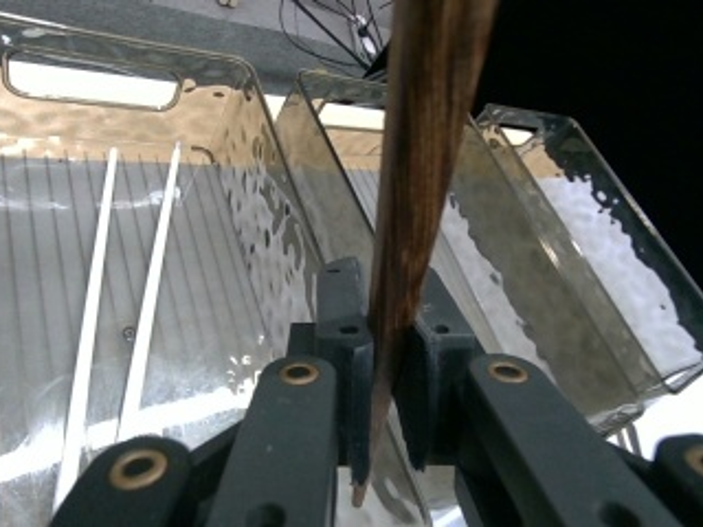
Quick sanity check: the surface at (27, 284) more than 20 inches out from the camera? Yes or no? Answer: no
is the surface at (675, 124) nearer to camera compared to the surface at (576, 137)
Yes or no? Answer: no
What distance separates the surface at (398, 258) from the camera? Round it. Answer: Estimated at 3 inches.
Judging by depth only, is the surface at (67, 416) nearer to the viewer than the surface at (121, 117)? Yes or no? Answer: yes
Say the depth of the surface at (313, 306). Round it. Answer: It's roughly 9 inches from the lens.
